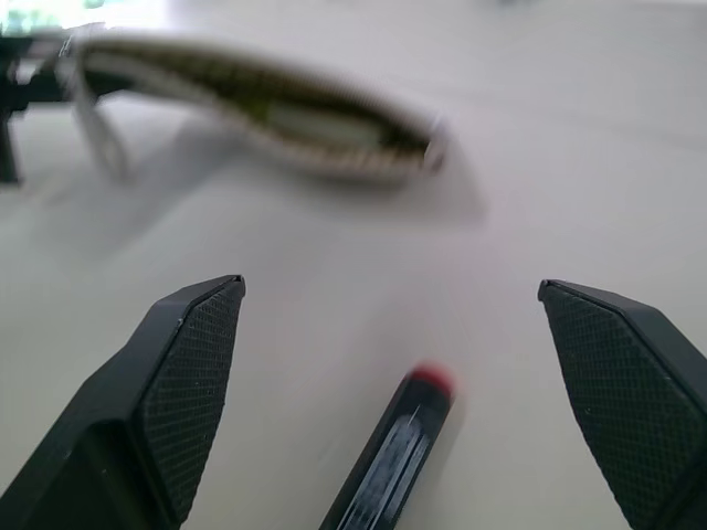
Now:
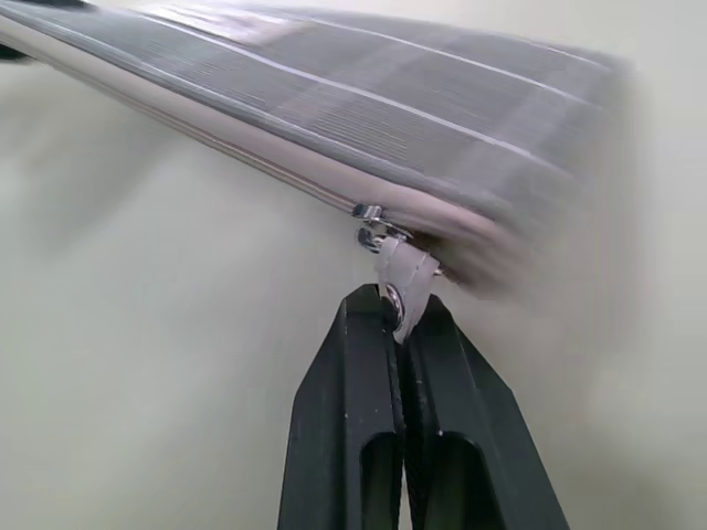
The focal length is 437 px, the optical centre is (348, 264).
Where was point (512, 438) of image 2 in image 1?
on the gripper
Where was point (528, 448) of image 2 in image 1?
on the gripper
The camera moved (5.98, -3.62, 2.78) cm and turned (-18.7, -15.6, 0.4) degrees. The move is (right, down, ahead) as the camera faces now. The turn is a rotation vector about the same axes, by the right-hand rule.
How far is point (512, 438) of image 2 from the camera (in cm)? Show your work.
Same point in image 1: it moves with the camera, so can't triangulate
Estimated depth ≈ 6.0 cm
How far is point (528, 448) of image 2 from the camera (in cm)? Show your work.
Same point in image 1: it moves with the camera, so can't triangulate
Estimated depth ≈ 6.0 cm
